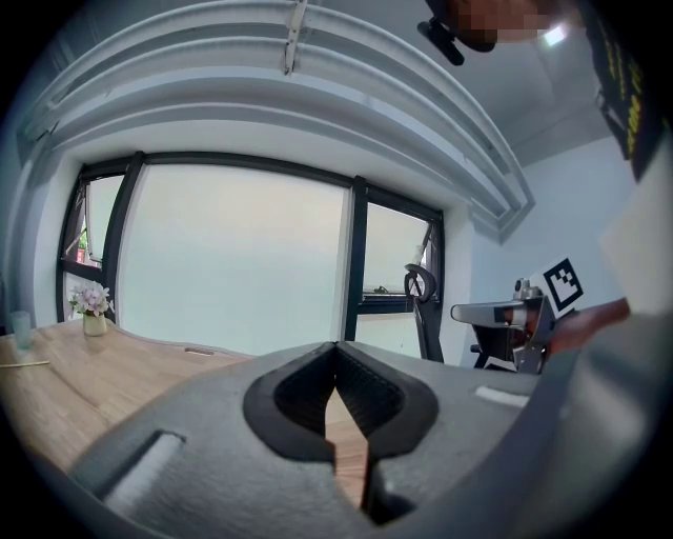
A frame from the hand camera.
<question>Can you tell how much farther the camera is from the spot at pixel (x=447, y=226) than from the spot at pixel (x=471, y=268), in mm? Tell me briefly.</question>
<answer>by 226 millimetres</answer>
<question>What distance is the spot at pixel (x=363, y=180) from the camera at, in mm? Tell me briefly.</question>
<answer>The spot at pixel (x=363, y=180) sits about 1059 millimetres away.</answer>
<question>What's the depth to the spot at pixel (x=346, y=123), in mm? Tell me briefly.</question>
<answer>That's 757 millimetres.</answer>
<question>How far from the camera would you say the spot at pixel (x=270, y=293) is, in mm? Tell me briefly.</question>
<answer>About 907 millimetres from the camera.</answer>
<question>please estimate depth for the spot at pixel (x=206, y=359)
Give it in mm. Tell me briefly.</question>
<answer>Depth: 414 millimetres.</answer>
<question>The spot at pixel (x=206, y=256) is how far from the camera, in mm? Tell me briefly.</question>
<answer>788 millimetres or so.</answer>
